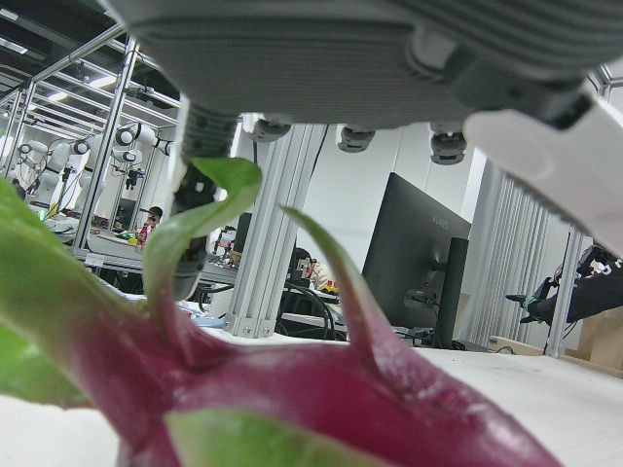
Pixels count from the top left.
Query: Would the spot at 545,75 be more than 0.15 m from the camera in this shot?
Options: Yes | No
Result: No
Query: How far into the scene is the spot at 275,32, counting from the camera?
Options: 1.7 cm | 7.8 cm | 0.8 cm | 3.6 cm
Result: 7.8 cm
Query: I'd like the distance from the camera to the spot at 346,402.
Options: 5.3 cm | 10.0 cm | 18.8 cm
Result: 10.0 cm
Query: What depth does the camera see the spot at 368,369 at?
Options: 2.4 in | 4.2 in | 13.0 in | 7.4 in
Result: 4.2 in
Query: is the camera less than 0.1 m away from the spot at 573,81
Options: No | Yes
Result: Yes
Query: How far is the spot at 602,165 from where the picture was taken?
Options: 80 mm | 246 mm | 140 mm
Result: 80 mm
